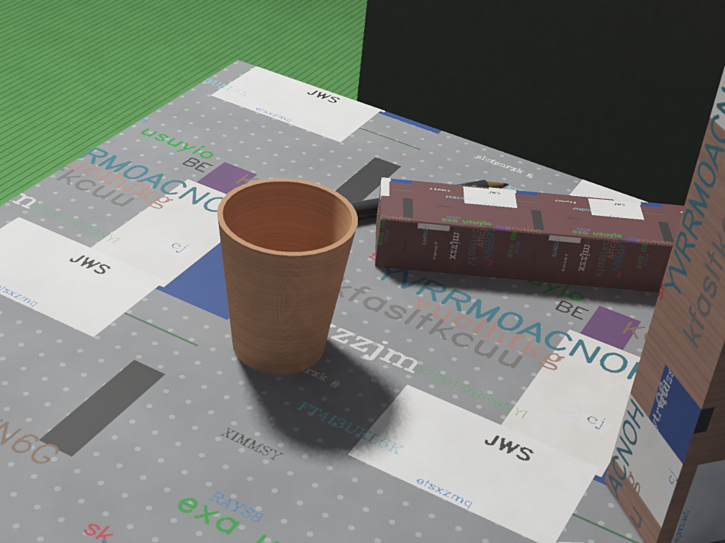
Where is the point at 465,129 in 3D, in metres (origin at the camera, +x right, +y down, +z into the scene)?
(0.101, -0.140, 1.223)

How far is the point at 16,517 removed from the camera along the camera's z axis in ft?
1.936

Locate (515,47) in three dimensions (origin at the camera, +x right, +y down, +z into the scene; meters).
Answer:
(0.141, -0.208, 1.153)

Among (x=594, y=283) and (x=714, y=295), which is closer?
(x=714, y=295)

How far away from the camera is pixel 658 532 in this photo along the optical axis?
1.970 feet

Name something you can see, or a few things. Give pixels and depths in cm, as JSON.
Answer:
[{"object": "box", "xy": [524, 235], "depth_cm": 76.9}]

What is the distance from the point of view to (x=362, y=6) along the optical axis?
3438mm

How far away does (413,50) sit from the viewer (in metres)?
1.209

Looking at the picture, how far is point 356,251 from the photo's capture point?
2.619 feet

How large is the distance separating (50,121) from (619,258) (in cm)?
218.5

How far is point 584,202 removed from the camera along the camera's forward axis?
31.59 inches

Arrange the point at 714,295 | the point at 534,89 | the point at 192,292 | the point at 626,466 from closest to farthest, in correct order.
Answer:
the point at 714,295 → the point at 626,466 → the point at 192,292 → the point at 534,89

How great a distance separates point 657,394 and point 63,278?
360mm

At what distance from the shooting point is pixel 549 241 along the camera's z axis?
2.530ft

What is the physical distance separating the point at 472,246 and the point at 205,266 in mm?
166

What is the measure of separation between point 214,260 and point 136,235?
0.055 metres

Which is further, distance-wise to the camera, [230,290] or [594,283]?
[594,283]

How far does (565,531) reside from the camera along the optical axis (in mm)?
616
